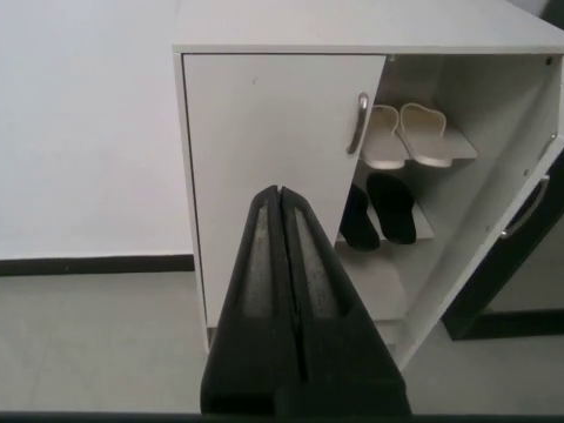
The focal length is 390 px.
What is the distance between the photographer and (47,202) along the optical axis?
899 mm

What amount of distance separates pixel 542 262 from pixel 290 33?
0.787 m

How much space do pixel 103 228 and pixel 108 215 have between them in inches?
2.17

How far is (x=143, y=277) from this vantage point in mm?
1107

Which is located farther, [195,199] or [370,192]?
[370,192]

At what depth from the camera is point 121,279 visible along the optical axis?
109.5 cm

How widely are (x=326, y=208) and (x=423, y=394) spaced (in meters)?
0.663

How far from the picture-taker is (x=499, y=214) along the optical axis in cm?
67.3

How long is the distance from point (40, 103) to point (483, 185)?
0.853 meters

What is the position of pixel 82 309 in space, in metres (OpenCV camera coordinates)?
(-0.558, 0.275, 1.018)

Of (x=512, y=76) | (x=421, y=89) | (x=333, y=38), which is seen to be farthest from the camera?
(x=421, y=89)

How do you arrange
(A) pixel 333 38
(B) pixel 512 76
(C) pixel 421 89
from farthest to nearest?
(C) pixel 421 89 → (B) pixel 512 76 → (A) pixel 333 38

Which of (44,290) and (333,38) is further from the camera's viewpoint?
(44,290)

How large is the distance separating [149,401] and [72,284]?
1.375 ft

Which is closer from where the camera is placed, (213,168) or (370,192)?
(213,168)

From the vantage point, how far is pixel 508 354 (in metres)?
1.118

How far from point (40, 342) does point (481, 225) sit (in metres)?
1.069

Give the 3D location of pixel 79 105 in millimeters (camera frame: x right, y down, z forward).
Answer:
(-411, -216, 742)

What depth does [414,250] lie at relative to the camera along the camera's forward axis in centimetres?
95.4

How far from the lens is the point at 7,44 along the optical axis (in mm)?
645

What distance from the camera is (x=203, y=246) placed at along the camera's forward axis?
2.136 ft

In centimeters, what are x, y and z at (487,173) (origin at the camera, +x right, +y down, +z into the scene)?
(35.1, -6.6, 69.3)

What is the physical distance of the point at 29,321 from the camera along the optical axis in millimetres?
978
